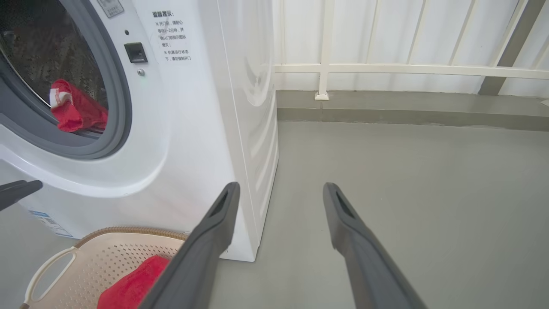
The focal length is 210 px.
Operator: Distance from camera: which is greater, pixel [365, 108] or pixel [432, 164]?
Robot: Pixel [365, 108].
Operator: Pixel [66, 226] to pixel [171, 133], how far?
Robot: Roughly 50 centimeters.
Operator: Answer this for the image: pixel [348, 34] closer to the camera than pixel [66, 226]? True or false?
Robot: False.
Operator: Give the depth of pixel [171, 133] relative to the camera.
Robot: Roughly 28 centimeters.
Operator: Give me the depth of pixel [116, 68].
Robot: Roughly 25 centimeters.
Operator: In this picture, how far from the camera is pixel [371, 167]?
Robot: Roughly 74 centimeters.
